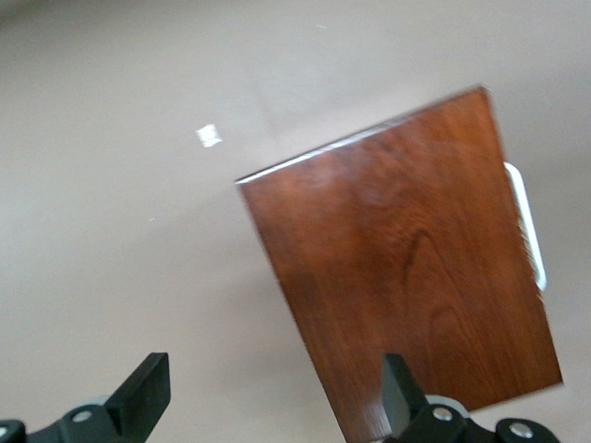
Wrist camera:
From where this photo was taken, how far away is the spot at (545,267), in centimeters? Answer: 58.3 centimeters
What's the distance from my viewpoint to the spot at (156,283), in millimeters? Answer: 609 millimeters
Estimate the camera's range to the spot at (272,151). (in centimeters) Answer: 55.9 centimeters
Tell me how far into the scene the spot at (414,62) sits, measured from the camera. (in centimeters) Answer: 52.6 centimeters
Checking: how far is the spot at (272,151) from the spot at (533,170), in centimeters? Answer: 40.5 centimeters
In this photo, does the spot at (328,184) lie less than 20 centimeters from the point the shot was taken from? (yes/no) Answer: No
